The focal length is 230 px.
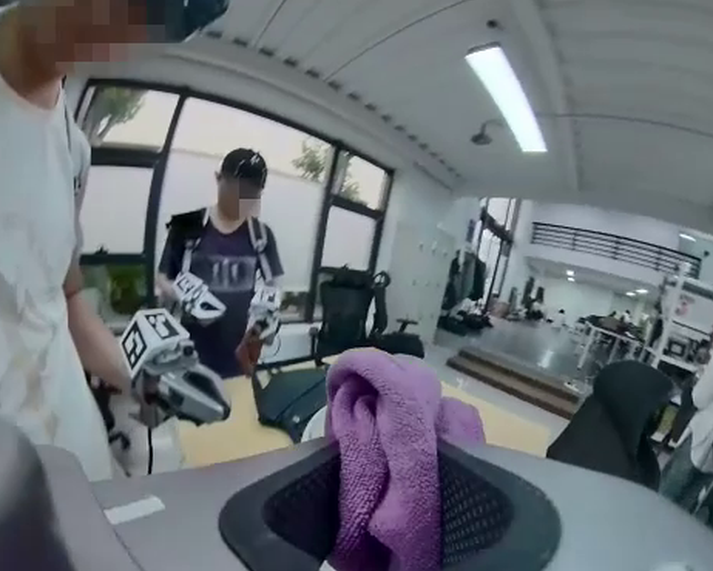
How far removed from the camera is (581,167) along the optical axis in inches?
72.33

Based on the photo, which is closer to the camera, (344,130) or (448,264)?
(344,130)

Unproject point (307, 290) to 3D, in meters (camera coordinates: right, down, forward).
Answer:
(-0.592, 0.059, 2.850)

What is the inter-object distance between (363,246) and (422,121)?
1676 millimetres

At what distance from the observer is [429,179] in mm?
3320

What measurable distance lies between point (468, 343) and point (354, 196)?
2.814 meters

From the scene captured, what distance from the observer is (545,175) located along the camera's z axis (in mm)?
2380

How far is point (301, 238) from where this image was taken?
106.41 inches

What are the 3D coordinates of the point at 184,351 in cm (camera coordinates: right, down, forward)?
(-27.1, 9.2, 32.0)

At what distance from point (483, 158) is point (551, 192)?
1.115 meters

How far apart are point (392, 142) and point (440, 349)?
117.40 inches

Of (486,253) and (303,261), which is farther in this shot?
(486,253)

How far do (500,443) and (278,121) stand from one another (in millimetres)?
3138

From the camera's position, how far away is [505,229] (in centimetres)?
408.5

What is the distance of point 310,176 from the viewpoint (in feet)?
8.645

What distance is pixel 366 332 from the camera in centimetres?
235.2

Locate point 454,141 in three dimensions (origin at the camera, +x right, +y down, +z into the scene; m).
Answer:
(1.105, -1.766, 2.469)

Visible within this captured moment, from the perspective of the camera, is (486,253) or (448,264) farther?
(486,253)

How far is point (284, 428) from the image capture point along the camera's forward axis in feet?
1.970

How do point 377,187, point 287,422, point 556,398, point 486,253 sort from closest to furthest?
point 287,422 < point 556,398 < point 377,187 < point 486,253

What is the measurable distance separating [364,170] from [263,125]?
4.387ft

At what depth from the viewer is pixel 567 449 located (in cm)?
43.4

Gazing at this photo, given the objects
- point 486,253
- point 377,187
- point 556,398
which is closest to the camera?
point 556,398
